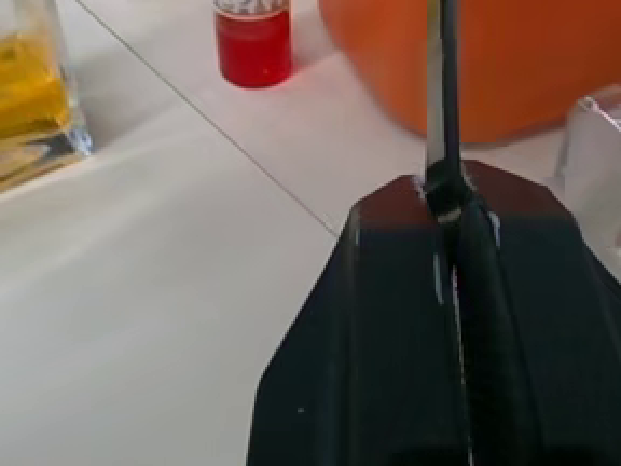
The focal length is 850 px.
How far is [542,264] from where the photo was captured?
0.070 metres

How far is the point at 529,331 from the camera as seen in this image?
0.065 meters

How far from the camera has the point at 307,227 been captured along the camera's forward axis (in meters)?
0.372

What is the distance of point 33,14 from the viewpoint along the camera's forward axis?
34.0 centimetres

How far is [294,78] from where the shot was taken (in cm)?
44.3

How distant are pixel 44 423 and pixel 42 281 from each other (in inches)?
2.57

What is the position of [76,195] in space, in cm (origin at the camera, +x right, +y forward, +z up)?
(-10.5, 38.6, 1.8)

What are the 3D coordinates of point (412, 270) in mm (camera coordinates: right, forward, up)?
(9, 70, -3)

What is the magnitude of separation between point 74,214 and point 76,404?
0.311 ft

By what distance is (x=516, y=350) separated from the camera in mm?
64

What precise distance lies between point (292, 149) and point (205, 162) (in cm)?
4.1

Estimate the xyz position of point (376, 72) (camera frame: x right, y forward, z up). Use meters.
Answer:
(0.032, 0.398, 0.077)

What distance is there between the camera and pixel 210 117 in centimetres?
42.2

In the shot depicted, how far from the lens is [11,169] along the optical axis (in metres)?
0.382

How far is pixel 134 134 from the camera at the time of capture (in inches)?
16.30
